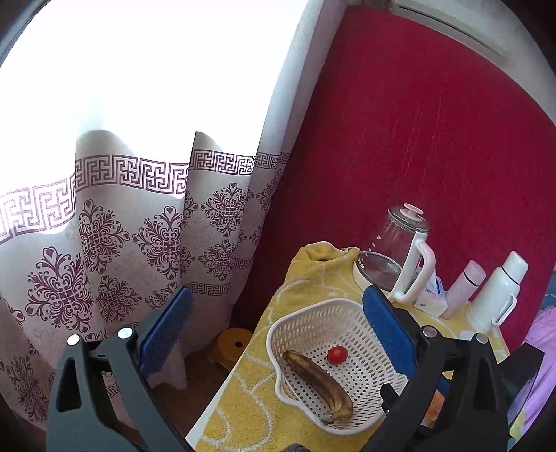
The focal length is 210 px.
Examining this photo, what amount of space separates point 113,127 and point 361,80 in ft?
3.164

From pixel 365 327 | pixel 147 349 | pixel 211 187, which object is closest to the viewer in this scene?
pixel 147 349

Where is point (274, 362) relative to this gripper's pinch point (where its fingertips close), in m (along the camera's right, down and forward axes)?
(-0.002, 0.099, 0.052)

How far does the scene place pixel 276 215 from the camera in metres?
0.973

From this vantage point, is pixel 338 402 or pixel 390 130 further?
pixel 390 130

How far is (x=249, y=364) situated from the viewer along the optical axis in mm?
236

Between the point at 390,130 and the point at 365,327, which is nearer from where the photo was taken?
the point at 365,327

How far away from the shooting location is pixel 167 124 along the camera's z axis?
28.1cm

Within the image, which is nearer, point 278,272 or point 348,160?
point 348,160

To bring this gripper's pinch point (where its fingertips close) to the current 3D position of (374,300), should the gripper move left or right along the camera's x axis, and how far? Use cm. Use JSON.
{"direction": "right", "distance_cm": 5.0}

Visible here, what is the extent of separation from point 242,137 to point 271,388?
518 mm

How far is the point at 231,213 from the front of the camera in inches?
21.78

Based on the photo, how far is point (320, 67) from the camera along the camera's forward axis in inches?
30.33

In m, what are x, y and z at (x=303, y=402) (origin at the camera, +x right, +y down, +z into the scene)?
(0.036, 0.221, 0.202)

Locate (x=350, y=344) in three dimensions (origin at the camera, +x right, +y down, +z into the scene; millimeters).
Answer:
(114, 179, 278)

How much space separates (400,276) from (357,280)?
0.109 m

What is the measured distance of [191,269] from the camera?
59.4 cm

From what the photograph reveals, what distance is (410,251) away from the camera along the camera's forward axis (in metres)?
0.366

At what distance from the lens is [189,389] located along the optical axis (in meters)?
0.690

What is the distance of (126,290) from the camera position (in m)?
0.369

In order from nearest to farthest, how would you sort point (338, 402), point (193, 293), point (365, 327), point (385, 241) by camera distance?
1. point (338, 402)
2. point (365, 327)
3. point (385, 241)
4. point (193, 293)

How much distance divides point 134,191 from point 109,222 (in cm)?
8.0

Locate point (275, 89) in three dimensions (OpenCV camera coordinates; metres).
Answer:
(0.000, -0.426, 0.556)

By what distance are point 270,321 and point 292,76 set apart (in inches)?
26.83

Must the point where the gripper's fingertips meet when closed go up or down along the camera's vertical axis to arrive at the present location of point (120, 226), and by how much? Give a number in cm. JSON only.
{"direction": "up", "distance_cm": 3.7}

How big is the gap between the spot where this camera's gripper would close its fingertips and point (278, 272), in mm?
903

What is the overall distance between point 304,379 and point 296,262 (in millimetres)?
278
